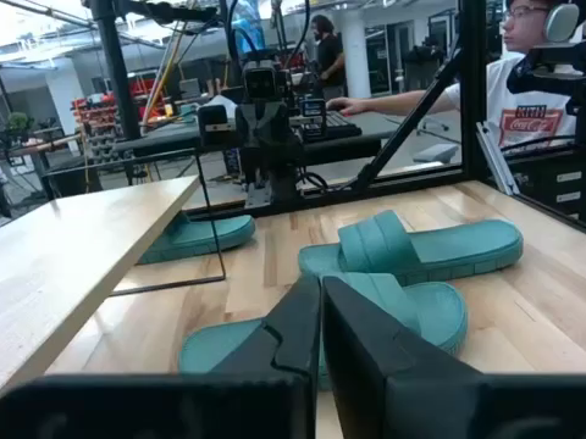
Query: which is nearer, the table seen at x=573, y=281 or the point at x=560, y=184
Result: Looks like the table seen at x=573, y=281.
Query: How much extra distance from the camera does the point at x=466, y=164 have compared with the point at x=170, y=238?
Result: The point at x=466, y=164 is 15.4 cm farther back.
Query: Q: distance between the table seen at x=573, y=281 and the point at x=442, y=289?
Result: approx 20.5 cm
